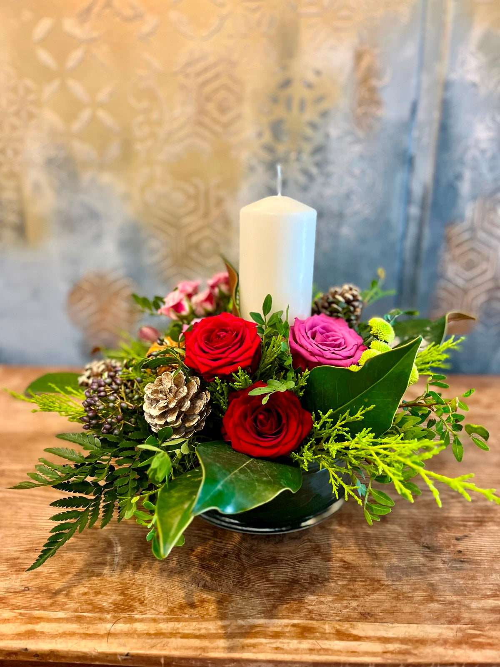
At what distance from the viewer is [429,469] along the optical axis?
65 centimetres

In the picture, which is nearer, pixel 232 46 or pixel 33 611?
pixel 33 611

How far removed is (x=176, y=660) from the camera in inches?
15.2

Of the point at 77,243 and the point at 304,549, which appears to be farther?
the point at 77,243

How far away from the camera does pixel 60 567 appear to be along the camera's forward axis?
47 cm

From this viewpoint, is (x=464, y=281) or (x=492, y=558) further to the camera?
(x=464, y=281)

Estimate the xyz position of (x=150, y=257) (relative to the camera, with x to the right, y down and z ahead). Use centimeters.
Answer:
(-24, -18, 106)

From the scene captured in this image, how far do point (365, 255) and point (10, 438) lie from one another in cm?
82

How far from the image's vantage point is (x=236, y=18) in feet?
2.97

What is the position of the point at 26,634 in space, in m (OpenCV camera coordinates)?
(-0.20, 0.27, 0.40)

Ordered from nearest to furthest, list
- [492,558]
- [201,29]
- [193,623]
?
1. [193,623]
2. [492,558]
3. [201,29]

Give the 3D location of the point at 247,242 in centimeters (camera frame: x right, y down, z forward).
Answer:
(0, -10, 51)

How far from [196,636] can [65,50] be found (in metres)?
1.07

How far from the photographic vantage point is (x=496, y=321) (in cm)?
110

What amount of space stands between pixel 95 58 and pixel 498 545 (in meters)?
1.11

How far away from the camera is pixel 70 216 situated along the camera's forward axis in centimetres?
103

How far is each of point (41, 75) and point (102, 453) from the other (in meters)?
0.88

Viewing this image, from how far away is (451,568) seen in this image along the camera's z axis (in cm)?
47

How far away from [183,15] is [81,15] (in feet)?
0.70

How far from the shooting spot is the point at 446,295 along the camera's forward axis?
1073mm

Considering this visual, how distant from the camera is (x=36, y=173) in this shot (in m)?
1.01

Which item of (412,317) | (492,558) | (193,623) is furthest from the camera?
(412,317)

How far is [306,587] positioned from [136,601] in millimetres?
167
